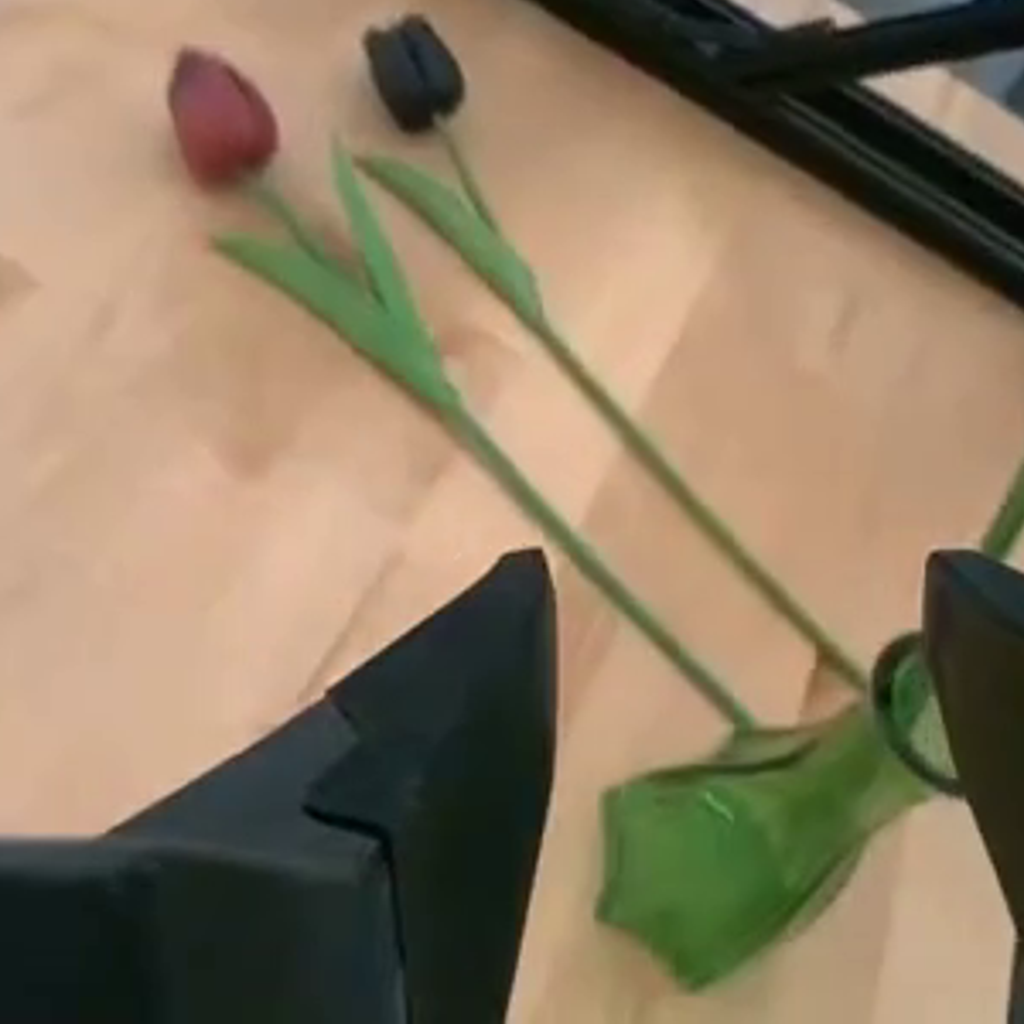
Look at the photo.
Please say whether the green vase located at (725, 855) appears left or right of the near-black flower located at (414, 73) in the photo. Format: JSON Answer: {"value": "right"}
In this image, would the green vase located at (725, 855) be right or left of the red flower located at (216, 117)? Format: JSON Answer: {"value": "right"}
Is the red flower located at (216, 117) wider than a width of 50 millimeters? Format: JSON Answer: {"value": false}
